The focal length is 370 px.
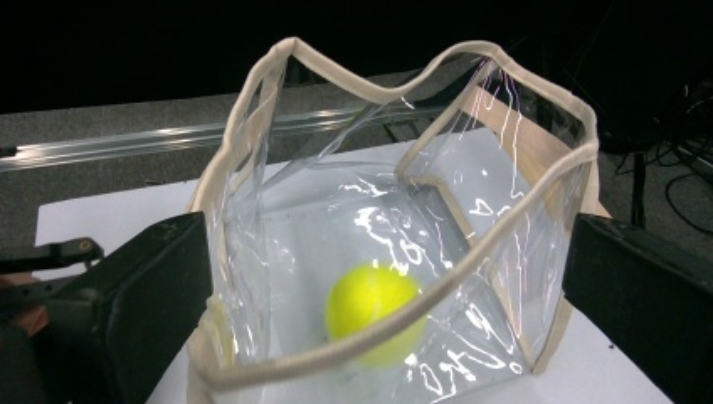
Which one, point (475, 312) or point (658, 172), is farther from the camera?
point (658, 172)

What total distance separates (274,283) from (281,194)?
0.094 meters

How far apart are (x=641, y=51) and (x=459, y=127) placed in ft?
4.010

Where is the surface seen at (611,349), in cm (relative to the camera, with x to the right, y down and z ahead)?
(23.1, 13.4, 32.9)

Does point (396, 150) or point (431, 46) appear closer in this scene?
point (396, 150)

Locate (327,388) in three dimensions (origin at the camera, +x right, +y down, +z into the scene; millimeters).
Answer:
(-23, 147, 287)

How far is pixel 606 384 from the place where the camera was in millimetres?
311

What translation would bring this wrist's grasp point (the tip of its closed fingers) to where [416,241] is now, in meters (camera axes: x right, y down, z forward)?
(0.052, 0.034, 0.257)

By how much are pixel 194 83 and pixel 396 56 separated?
2.386 ft

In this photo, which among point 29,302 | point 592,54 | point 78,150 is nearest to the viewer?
point 29,302

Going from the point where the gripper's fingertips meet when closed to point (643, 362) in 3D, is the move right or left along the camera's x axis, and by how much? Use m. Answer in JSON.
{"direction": "right", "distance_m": 0.047}

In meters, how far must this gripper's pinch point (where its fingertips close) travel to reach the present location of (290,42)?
0.143

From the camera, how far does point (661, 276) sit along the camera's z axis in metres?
0.065

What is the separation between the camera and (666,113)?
1351 mm

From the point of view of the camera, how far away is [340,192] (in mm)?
387

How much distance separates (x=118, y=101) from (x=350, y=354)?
1487 millimetres

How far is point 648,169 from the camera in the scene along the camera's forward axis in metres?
1.391

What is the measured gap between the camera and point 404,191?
40.5 centimetres

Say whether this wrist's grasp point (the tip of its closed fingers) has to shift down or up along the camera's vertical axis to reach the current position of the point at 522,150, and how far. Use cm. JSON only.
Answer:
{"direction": "up", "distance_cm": 5.1}

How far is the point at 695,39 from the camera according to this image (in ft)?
3.529

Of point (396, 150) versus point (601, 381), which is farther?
point (396, 150)

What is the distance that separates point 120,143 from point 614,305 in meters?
1.382

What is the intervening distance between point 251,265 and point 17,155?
122.5cm

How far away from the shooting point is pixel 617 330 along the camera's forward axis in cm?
7.5

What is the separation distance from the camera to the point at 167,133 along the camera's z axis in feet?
3.973

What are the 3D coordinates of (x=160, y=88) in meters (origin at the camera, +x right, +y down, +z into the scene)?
(-0.677, -0.392, 1.260)

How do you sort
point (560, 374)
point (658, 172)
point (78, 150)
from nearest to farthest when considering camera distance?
point (560, 374) → point (78, 150) → point (658, 172)
